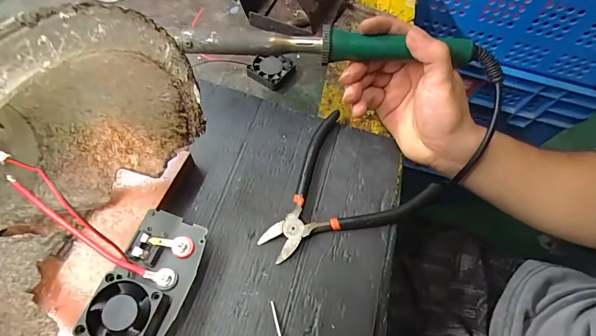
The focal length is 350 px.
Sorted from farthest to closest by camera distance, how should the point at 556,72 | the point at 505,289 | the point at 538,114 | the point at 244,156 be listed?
the point at 538,114, the point at 556,72, the point at 505,289, the point at 244,156

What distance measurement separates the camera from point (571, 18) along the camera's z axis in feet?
1.656

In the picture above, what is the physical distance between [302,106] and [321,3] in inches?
4.47

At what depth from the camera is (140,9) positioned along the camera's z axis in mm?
408

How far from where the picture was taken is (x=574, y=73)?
0.578 meters

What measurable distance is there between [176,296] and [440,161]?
251mm

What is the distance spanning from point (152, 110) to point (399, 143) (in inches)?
8.77

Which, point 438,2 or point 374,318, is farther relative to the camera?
point 438,2

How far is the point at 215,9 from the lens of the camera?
42.1 centimetres

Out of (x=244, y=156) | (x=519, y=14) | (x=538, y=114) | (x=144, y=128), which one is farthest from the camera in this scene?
(x=538, y=114)

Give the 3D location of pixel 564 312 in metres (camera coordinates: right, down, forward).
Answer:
(0.247, 0.133, 0.325)

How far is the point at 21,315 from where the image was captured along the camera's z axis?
0.689ft

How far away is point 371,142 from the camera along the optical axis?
0.345m

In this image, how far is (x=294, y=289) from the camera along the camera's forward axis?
0.899ft

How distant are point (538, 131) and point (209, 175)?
0.683 m

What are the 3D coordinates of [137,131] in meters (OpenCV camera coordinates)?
(-0.118, -0.027, 0.258)

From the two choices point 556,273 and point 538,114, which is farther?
point 538,114

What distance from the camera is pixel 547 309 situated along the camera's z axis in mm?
335

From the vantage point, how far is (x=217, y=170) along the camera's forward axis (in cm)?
31.7

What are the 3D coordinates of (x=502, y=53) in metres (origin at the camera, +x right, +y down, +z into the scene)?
(0.344, -0.191, 0.589)

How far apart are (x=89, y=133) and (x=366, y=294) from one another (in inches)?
9.44

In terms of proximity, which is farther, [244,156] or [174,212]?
[244,156]

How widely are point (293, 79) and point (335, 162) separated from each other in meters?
0.113
